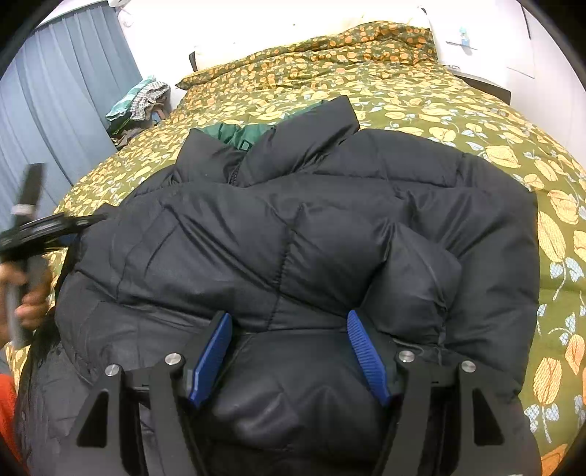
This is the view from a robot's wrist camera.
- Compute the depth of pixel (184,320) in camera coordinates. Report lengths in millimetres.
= 114
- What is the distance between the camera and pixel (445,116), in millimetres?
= 228
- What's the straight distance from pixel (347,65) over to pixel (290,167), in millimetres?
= 1050
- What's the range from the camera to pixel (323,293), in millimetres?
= 106
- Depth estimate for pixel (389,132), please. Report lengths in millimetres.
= 162
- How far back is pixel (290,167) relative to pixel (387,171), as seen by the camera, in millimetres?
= 34
